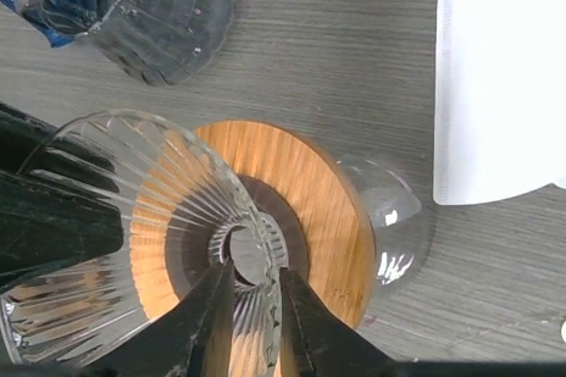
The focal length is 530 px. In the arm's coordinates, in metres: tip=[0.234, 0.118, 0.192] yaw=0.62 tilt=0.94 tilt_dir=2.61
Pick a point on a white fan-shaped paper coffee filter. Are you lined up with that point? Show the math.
White fan-shaped paper coffee filter: at (564, 45)
Where the gripper would land if lowered vertically: (411, 230)
Offset right in the picture ≈ 0.076 m
Offset up in the picture ≈ 0.097 m
Picture right, in the arm's axes = (cos(yaw), sin(yaw)) = (cos(0.62), sin(0.62)) = (0.814, 0.581)
Picture up, in the arm's axes = (-sin(yaw), cos(yaw)) = (-0.581, 0.814)
Move = offset right × picture right + offset up × picture up = 0.076 × (0.814, 0.581) + 0.097 × (-0.581, 0.814) = (0.006, 0.123) m
Goal = tip + move = (0.234, 0.118) + (0.006, 0.123) = (0.240, 0.241) m
Length of the move = √(0.006² + 0.123²) = 0.123 m
Lined up (within 0.02 m)? 0.123 ≥ 0.02, so no
